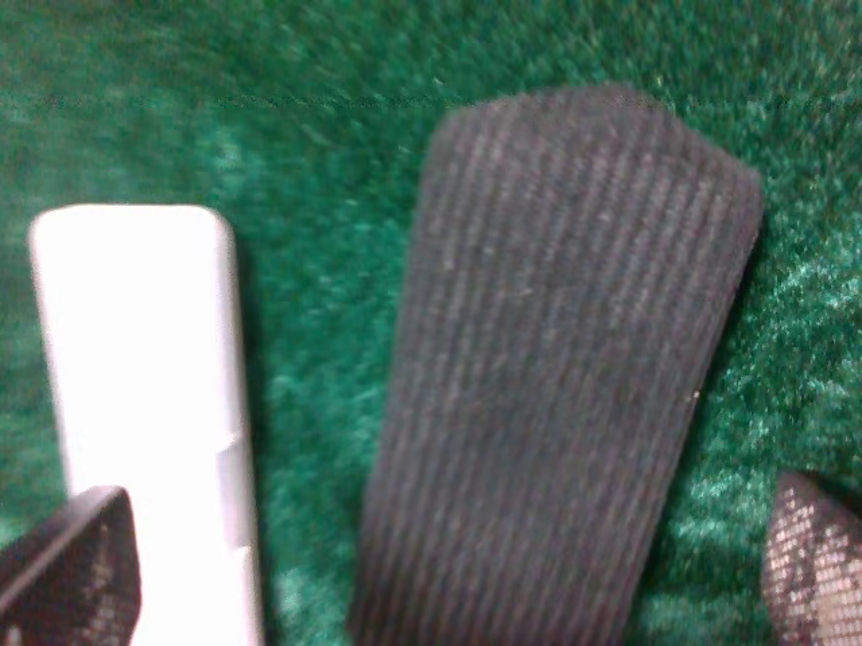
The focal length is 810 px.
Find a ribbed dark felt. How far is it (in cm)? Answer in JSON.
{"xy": [585, 234], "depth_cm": 12.9}
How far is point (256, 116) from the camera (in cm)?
16.1
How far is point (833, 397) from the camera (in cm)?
15.7
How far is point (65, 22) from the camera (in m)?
0.163
